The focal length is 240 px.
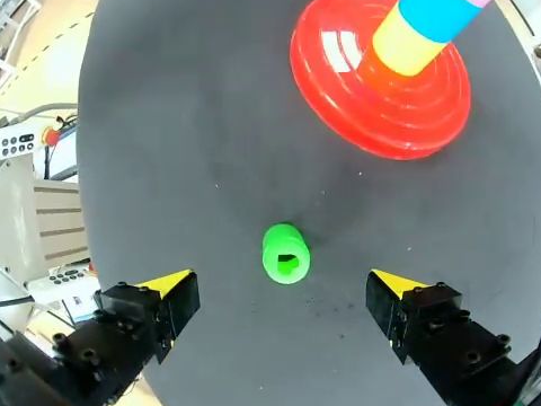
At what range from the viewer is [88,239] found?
0.17 meters

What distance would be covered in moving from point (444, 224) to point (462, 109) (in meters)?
0.10

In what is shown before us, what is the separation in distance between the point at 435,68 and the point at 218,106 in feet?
0.58

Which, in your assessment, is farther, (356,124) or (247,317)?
(247,317)

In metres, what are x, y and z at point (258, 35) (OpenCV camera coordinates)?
(-0.013, -0.139, 0.163)

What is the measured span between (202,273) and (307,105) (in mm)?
146

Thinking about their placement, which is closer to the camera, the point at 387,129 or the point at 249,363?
the point at 387,129

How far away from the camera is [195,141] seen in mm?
166

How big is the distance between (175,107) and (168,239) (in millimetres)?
102

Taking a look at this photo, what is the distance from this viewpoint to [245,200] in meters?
0.17

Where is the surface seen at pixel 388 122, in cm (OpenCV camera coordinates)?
(7.8, -5.4, 13.9)

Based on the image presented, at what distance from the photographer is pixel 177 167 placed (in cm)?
16.7

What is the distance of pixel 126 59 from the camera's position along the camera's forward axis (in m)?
0.17

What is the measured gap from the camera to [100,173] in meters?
0.17

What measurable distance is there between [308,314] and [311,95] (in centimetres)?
15.8

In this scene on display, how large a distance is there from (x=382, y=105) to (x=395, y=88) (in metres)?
0.02

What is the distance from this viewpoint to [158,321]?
7.1 cm

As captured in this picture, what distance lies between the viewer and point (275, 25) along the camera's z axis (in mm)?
162

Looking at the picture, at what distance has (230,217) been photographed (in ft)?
0.54

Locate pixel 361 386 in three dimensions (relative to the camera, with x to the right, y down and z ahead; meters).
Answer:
(0.080, 0.175, 0.163)

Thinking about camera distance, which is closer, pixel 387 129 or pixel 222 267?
pixel 387 129
